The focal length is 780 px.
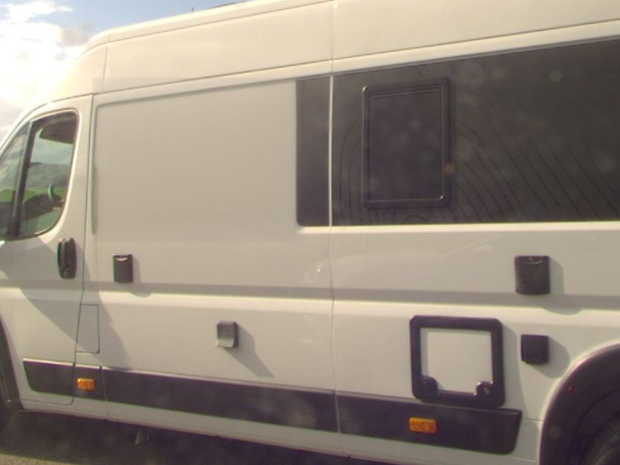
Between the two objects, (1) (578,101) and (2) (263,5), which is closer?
(1) (578,101)

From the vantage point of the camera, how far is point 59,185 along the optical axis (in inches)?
169

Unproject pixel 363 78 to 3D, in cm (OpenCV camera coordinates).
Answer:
(23, -66, 343)

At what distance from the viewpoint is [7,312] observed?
4510 mm

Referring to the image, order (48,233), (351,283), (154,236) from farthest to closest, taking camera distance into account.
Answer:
1. (48,233)
2. (154,236)
3. (351,283)

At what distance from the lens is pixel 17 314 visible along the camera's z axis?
4.46 meters

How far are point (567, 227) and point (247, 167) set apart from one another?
2.64 meters

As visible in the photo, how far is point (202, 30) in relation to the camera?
391 cm

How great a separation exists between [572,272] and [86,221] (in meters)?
2.52

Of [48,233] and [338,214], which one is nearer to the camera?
[338,214]

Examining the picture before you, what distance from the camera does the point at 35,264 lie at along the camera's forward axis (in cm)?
438

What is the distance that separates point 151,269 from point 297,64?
49.7 inches

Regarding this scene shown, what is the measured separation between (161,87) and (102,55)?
0.52 metres

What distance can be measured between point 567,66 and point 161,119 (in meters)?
2.01

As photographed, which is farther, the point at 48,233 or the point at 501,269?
the point at 48,233

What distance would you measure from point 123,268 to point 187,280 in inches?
16.4

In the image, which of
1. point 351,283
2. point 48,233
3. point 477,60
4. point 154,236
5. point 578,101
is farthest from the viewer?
point 48,233

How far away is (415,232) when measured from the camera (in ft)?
10.8

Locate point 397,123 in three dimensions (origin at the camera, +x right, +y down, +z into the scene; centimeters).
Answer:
(41, -50, 370)

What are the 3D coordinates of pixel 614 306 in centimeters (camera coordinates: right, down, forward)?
(111, 26, 294)

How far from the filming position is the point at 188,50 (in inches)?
155

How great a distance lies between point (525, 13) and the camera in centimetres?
313

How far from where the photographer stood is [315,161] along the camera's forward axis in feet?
11.6
